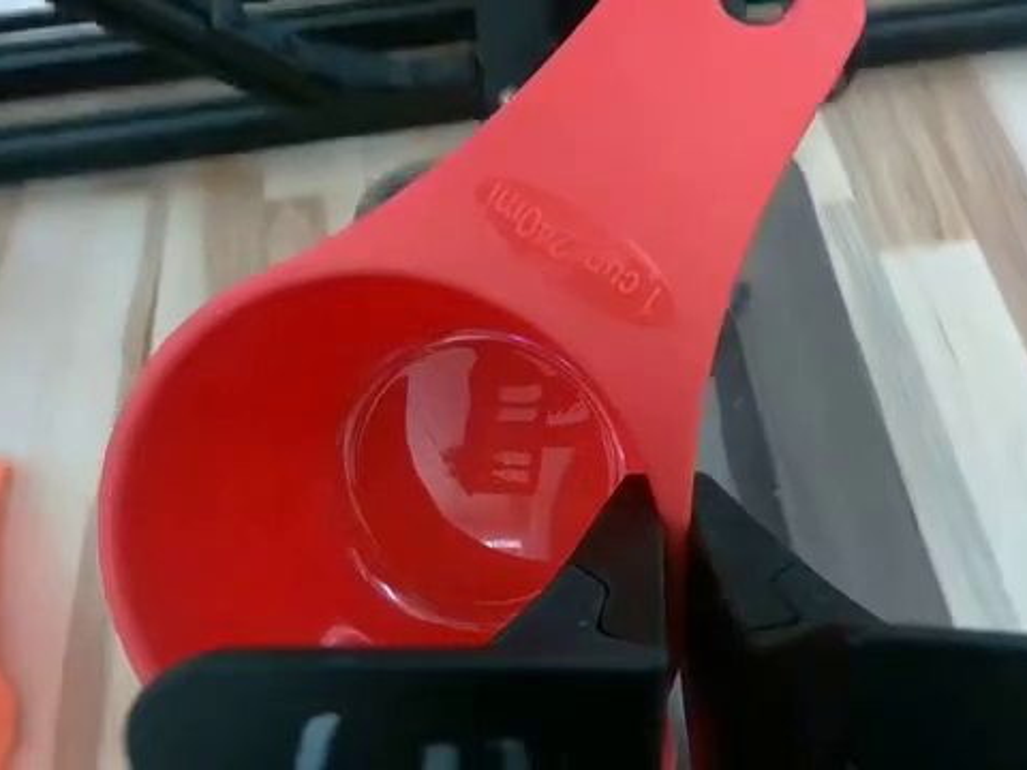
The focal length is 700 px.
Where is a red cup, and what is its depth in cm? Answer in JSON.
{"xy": [392, 418], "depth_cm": 13.2}
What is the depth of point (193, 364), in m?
0.10
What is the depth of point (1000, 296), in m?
0.28
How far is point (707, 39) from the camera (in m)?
0.09
